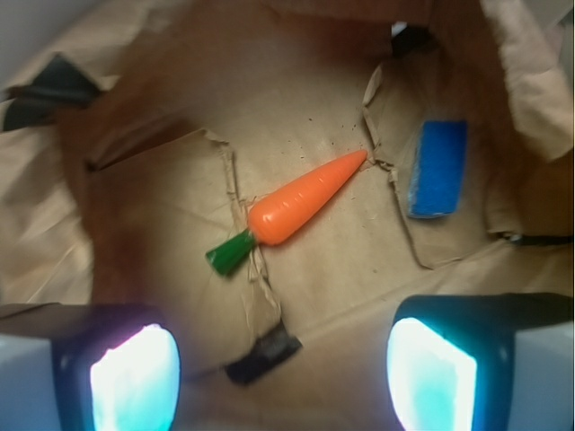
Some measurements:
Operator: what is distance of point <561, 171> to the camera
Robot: 12.7 cm.
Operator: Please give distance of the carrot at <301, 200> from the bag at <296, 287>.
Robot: 5.9 cm.
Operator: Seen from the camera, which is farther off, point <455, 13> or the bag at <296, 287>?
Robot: The bag at <296, 287>.
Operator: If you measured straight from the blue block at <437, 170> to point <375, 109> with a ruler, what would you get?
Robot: 6.0 cm.
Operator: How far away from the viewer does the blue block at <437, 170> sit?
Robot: 18.3 cm.
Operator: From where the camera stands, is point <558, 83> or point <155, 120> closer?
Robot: Point <558, 83>.
